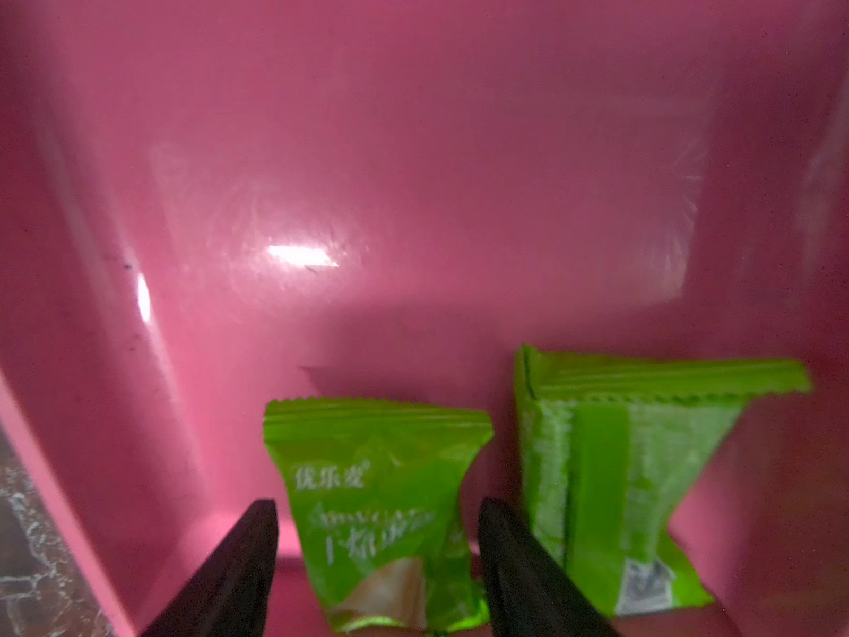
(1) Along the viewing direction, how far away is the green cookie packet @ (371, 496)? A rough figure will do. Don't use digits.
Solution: Eight centimetres
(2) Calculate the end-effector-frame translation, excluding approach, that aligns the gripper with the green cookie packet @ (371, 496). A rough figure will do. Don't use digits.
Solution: Left by zero centimetres and up by two centimetres
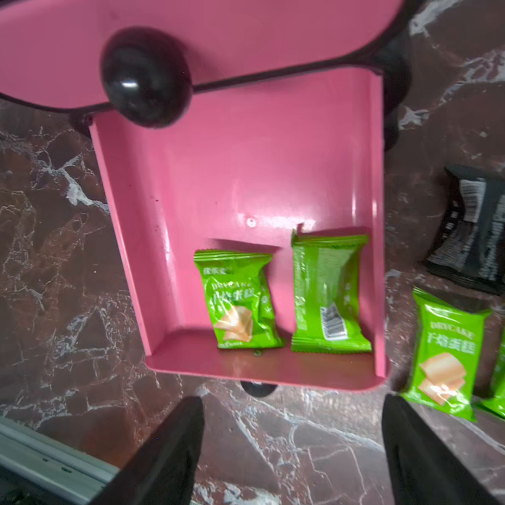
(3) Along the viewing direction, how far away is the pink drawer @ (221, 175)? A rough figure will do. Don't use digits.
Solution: Twenty centimetres
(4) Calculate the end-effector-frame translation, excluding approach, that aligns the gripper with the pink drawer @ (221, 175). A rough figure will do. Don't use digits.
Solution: Left by five centimetres and up by four centimetres
